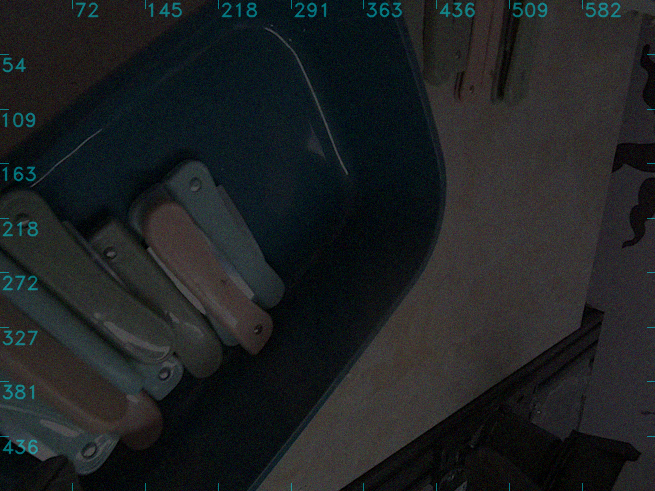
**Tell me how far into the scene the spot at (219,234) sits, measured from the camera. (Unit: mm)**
202 mm.

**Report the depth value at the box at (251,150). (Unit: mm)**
217 mm.

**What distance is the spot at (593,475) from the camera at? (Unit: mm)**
428 mm.

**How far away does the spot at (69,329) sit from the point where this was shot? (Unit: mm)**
146 mm.

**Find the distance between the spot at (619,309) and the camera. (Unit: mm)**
717 mm.

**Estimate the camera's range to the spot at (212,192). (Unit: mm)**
198 mm.

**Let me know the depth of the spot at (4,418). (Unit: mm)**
142 mm.

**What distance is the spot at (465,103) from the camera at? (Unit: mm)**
339 mm.

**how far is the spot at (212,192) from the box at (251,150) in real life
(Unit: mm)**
34 mm.

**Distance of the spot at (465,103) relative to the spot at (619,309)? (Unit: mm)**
544 mm.

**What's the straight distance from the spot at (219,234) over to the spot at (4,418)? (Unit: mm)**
114 mm.

